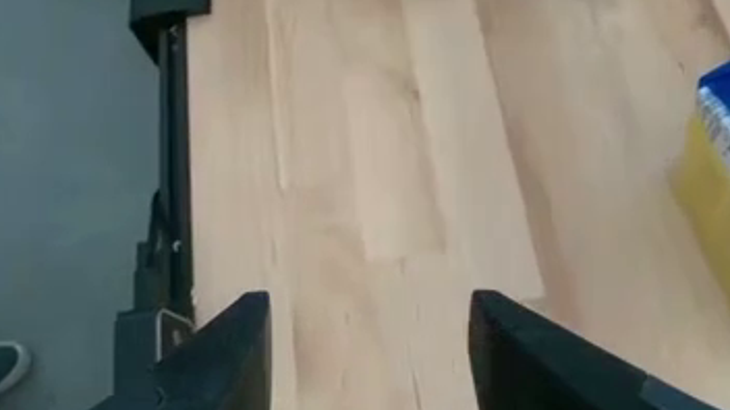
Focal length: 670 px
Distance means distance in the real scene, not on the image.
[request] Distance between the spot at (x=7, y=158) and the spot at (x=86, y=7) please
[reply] Around 43.5 centimeters, point to point.
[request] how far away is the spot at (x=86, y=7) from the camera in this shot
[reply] Roughly 162.7 centimeters.
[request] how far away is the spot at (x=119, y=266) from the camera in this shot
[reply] 134.6 centimeters from the camera.
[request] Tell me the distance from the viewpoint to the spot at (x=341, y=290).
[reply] 38.1 centimeters or so.
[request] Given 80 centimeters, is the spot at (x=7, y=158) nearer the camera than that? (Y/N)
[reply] N
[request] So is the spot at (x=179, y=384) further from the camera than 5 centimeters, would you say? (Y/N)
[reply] Y
